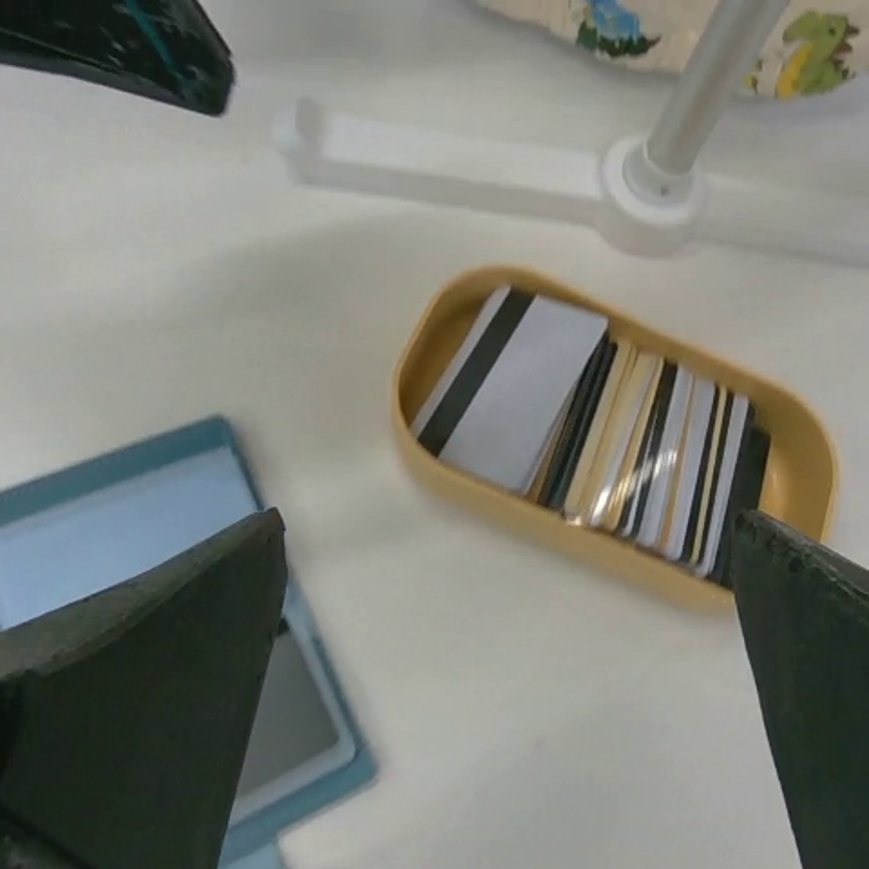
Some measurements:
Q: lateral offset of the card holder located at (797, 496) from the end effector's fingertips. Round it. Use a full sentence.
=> I need to move sideways to line up with the card holder, and the move is 13 cm to the right.
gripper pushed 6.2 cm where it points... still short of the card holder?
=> Yes.
